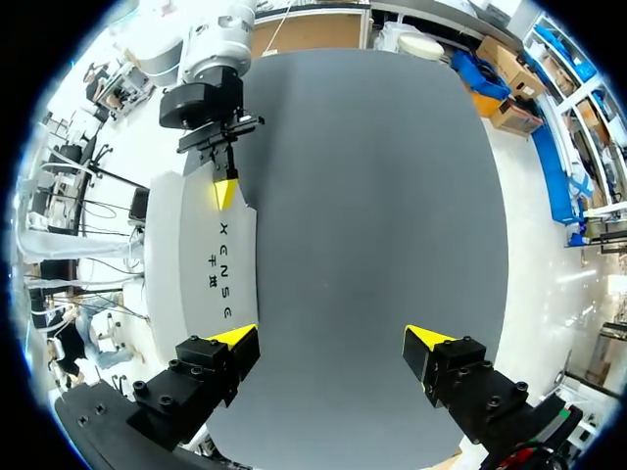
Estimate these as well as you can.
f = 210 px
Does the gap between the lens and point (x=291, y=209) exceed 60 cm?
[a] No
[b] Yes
a
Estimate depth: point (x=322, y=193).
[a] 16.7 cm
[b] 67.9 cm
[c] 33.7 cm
c
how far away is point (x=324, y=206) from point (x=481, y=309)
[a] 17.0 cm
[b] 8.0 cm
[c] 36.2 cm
c
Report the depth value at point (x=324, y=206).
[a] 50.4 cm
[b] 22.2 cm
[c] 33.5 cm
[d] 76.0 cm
c
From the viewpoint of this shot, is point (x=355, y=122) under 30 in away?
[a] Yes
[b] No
a
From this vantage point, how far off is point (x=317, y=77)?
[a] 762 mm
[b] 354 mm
b
